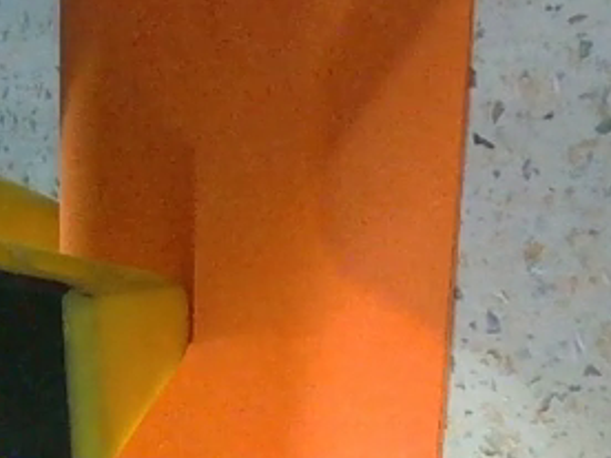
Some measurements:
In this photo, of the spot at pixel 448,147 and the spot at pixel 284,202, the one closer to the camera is the spot at pixel 448,147.
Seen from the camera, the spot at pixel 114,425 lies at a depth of 14.6 centimetres.
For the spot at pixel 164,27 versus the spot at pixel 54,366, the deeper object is the spot at pixel 164,27.
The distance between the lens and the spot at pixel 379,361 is 15.2 centimetres.
